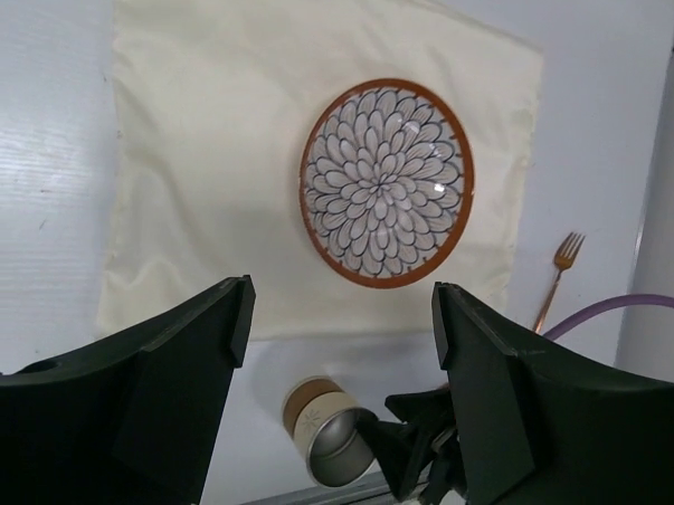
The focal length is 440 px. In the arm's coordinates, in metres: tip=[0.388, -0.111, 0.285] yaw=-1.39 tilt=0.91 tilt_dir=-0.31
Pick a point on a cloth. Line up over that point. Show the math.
Cloth: at (231, 57)
Spot straight below the gripper: (195, 230)
Gap right in the picture ≈ 0.033 m
Gap up in the picture ≈ 0.146 m
Picture right, in the arm's axes = (cos(yaw), sin(yaw)) = (cos(-1.39), sin(-1.39)) = (0.180, -0.984)
Picture up, in the arm's axes = (-sin(yaw), cos(yaw)) = (0.984, 0.180)
Move = gap right × picture right + gap up × picture up = 0.033 × (0.180, -0.984) + 0.146 × (0.984, 0.180) = (0.150, -0.006) m
New position = tip + move = (0.388, -0.111) + (0.150, -0.006) = (0.538, -0.117) m
Distance to move = √(0.150² + (-0.006)²) = 0.150 m
Lined up before moving (within 0.02 m)? 0.150 ≥ 0.02, so no
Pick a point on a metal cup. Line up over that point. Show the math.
Metal cup: at (321, 415)
Spot straight below the gripper: (195, 230)
Gap right in the picture ≈ 0.093 m
Gap up in the picture ≈ -0.168 m
Picture right, in the arm's axes = (cos(yaw), sin(yaw)) = (cos(-1.39), sin(-1.39)) = (0.180, -0.984)
Picture up, in the arm's axes = (-sin(yaw), cos(yaw)) = (0.984, 0.180)
Move = gap right × picture right + gap up × picture up = 0.093 × (0.180, -0.984) + (-0.168) × (0.984, 0.180) = (-0.149, -0.122) m
New position = tip + move = (0.388, -0.111) + (-0.149, -0.122) = (0.239, -0.233) m
Distance to move = √((-0.149)² + (-0.122)²) = 0.193 m
Lined up before moving (within 0.02 m)? 0.193 ≥ 0.02, so no
